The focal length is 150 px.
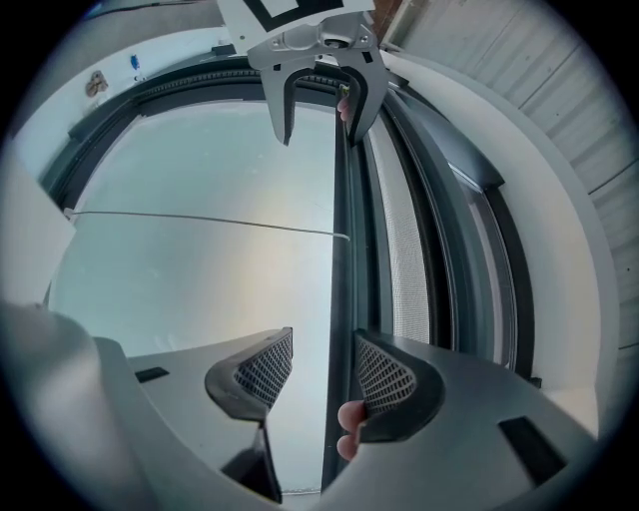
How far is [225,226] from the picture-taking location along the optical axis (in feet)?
0.554

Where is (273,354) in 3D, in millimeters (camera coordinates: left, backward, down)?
(30, -79, 60)

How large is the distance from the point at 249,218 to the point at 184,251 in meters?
0.093

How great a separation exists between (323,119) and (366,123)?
0.811 feet

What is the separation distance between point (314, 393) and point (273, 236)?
0.196m

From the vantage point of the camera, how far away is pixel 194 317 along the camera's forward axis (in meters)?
0.131

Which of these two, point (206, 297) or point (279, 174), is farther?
point (279, 174)

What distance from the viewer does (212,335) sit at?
0.454 feet

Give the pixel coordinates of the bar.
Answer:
[343,199]

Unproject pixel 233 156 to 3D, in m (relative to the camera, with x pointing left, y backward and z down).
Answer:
(0.149, -0.202, -0.165)

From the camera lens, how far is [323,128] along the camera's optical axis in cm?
27.0

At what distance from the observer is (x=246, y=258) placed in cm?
16.4

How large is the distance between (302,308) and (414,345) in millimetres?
120

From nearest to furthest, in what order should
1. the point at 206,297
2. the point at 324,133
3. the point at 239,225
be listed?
1. the point at 206,297
2. the point at 239,225
3. the point at 324,133

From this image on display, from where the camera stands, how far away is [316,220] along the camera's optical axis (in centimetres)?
19.7

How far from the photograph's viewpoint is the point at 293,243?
0.597 ft

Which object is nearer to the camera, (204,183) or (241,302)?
(241,302)

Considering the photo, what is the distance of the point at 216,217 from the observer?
0.555 feet
